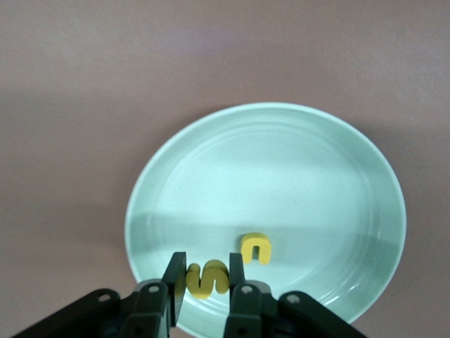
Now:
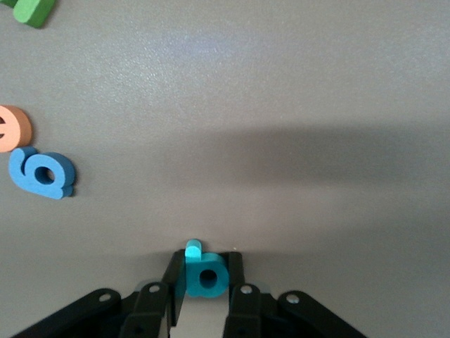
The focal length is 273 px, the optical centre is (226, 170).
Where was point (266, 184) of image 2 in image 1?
out of view
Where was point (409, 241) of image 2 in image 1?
[54, 228]
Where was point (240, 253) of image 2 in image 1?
on the gripper
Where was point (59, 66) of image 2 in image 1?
out of view
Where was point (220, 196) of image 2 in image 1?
out of view
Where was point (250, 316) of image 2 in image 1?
on the gripper
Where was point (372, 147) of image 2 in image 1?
[20, 164]
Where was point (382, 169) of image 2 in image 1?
[29, 179]
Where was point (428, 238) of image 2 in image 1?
[66, 227]
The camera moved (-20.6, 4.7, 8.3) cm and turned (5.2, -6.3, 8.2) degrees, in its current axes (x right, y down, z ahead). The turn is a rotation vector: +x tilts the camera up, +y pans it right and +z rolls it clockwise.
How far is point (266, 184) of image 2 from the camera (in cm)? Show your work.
In image 1: out of view, so can't triangulate
Depth: about 14.6 cm
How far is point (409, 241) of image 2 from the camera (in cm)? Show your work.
In image 1: (54, 228)
Lens distortion: small
With the camera's turn undone = (54, 228) rotated by (-5.2, 6.3, -8.2) degrees = (101, 272)
Disparity in x = 101 - 409 = -308 px
Pixels from centre = 101 - 226 = -125 px
Depth = (focal length * move right - pixels from centre * move ahead) / disparity = (273 * (-20.6) - (-125) * 8.3) / (-308) = (-5623.8 - (-1037.5)) / (-308) = -4586.3 / (-308) = 14.9 cm
